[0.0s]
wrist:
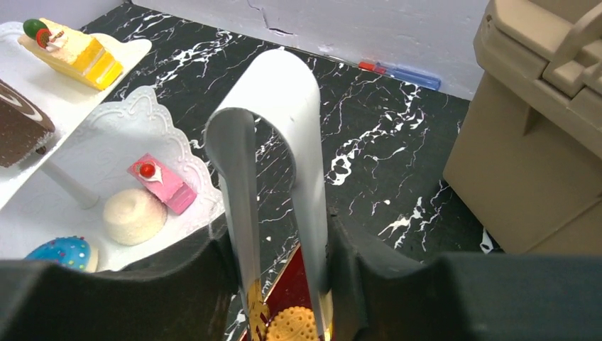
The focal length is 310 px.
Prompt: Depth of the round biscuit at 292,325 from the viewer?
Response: 24.1 centimetres

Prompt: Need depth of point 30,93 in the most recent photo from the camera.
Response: 24.0 centimetres

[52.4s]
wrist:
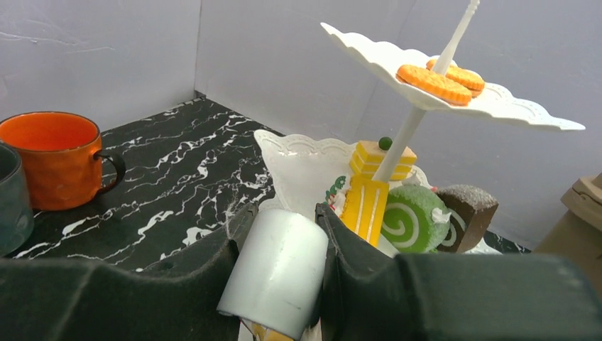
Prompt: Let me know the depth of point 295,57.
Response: 62.7 centimetres

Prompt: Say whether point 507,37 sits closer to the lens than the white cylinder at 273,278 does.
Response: no

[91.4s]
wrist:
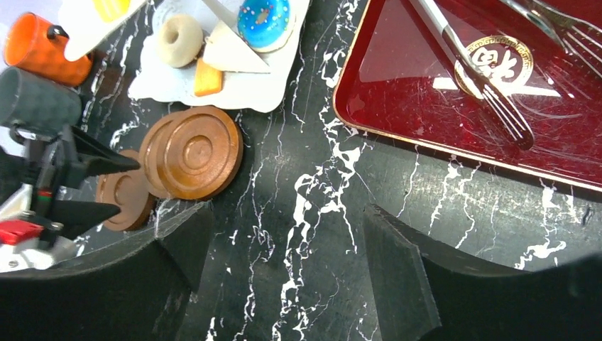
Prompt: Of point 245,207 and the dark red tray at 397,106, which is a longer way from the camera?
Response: point 245,207

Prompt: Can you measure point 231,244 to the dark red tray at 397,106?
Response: 22.0 centimetres

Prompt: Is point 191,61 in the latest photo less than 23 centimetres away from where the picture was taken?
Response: no

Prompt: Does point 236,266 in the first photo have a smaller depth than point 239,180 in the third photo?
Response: yes

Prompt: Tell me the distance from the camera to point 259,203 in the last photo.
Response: 32.6 centimetres

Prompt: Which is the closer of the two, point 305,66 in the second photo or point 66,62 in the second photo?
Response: point 66,62 in the second photo

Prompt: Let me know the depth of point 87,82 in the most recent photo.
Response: 51.5 centimetres

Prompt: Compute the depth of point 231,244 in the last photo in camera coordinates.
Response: 33.3 centimetres

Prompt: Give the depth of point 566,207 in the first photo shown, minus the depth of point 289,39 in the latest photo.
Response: -13.5 centimetres

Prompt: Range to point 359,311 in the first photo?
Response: 6.3 centimetres

